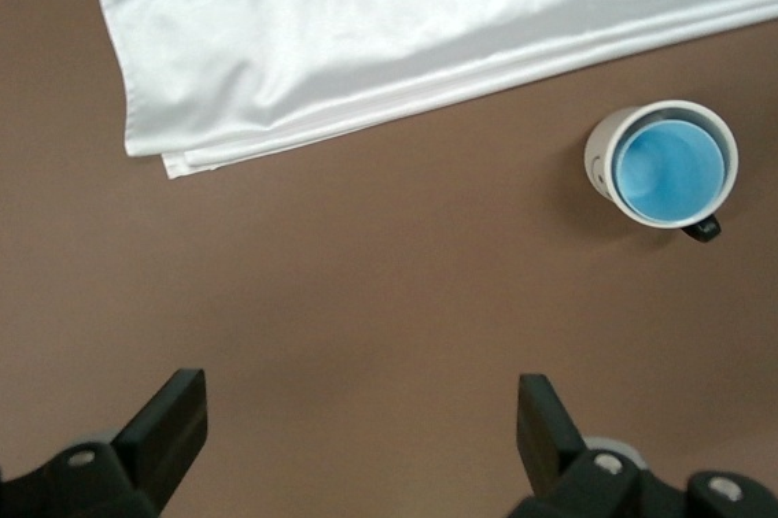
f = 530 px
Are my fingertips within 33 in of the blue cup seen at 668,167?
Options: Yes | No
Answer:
Yes
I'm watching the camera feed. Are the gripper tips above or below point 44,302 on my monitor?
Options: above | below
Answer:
below
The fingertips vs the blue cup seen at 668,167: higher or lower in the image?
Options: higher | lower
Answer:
lower
